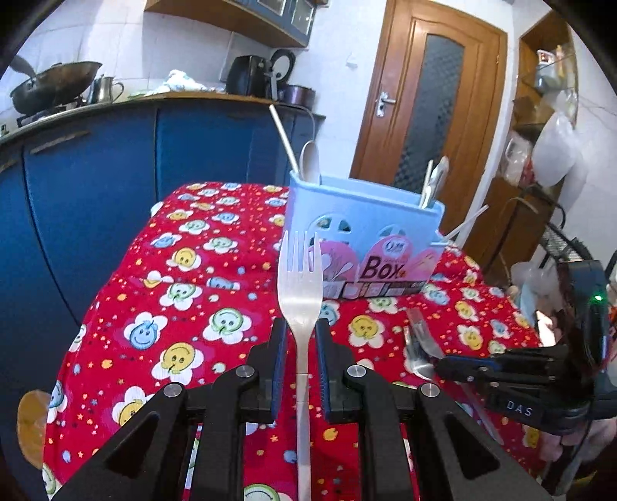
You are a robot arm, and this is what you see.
* **farther from camera (the white fork @ (x=299, y=293) vs the blue box @ (x=363, y=247)):** the blue box
* **real distance the white fork @ (x=299, y=293) to the blue box @ (x=363, y=247):** 10.3 cm
* **farther from viewpoint the spot at (x=212, y=267) vs the spot at (x=403, y=177):** the spot at (x=403, y=177)
* **range the spot at (x=343, y=337) to the spot at (x=212, y=267):** 16.0 cm
